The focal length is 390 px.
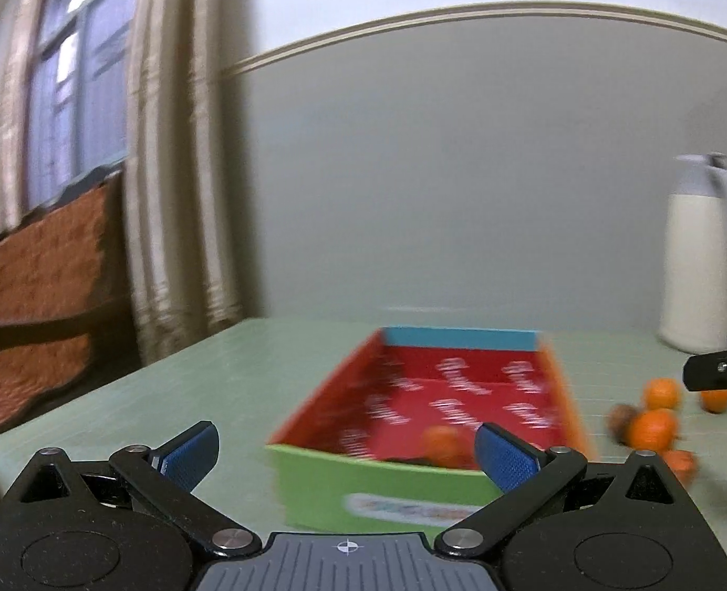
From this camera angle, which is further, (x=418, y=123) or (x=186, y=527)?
(x=418, y=123)

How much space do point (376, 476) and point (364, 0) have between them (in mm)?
793

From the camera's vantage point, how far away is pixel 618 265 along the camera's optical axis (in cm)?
52.2

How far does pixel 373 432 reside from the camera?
0.996ft

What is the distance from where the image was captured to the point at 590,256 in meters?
0.539

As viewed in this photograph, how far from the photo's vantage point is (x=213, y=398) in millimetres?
381

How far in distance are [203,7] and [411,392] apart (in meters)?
0.853

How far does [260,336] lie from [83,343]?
478 mm

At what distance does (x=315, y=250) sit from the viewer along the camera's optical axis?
722mm

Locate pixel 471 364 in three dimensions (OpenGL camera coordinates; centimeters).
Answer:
(11.0, -6.8, -38.2)

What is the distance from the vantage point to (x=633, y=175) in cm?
48.8

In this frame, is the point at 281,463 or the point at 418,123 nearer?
the point at 281,463

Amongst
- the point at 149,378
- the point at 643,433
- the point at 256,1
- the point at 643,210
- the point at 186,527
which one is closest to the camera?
the point at 186,527

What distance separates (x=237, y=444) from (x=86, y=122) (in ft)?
5.057

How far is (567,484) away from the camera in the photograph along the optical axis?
7.4cm

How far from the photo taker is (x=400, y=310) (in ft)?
2.222

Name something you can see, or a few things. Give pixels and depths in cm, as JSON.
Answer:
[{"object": "red box", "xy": [459, 388], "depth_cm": 37.2}]

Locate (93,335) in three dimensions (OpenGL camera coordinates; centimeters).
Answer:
(-58.3, -7.5, -70.3)
